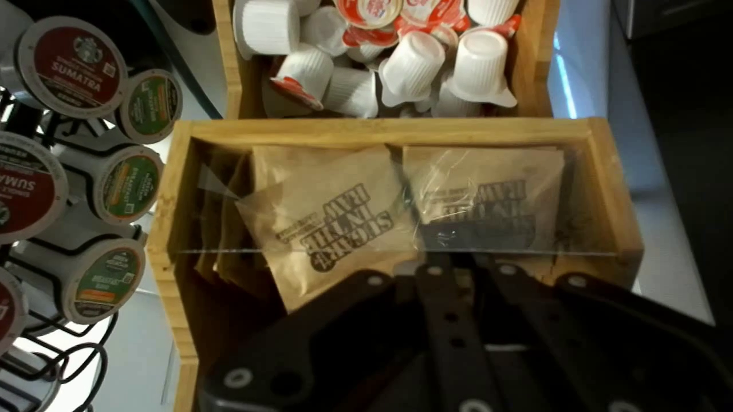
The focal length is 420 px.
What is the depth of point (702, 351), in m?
0.093
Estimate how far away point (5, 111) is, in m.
0.247
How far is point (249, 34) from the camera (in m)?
0.223
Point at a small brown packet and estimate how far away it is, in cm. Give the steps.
Position in the image: (329, 224)
Edges: (262, 252), (404, 199)
Apparent size = √((404 - 262)² + (252 - 199)²) = 152 px
Real size ≈ 5.9 cm
Depth = focal length × real size / apparent size = 420 × 5.9 / 152 = 16.3 cm
